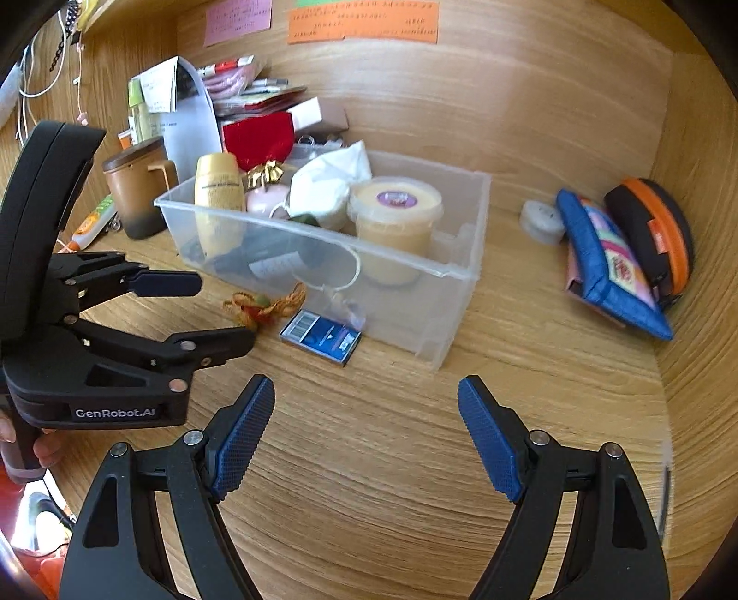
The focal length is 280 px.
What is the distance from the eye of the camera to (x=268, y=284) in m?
0.197

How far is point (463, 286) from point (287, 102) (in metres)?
0.356

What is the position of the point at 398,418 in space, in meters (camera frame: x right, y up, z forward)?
(0.019, -0.063, 0.151)

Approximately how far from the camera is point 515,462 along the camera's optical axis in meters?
0.062

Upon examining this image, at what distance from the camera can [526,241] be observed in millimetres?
291

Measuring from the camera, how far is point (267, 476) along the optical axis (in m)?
0.123

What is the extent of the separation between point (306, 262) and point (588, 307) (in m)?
0.263

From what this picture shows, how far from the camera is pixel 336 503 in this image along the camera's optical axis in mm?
116

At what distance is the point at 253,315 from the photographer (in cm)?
18.0

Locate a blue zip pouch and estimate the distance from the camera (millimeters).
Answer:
[604,263], 172 millimeters

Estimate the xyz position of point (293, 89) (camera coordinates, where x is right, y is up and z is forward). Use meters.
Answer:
(-0.096, 0.292, 0.293)

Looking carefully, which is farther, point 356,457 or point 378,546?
point 356,457

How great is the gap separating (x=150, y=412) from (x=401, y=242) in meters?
0.166

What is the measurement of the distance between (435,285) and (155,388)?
127 mm

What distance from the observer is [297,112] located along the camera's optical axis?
0.278m

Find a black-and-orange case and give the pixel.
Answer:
(655, 231)

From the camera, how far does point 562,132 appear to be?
236mm

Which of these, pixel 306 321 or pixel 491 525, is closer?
pixel 491 525

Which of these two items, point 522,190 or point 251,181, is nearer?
point 251,181
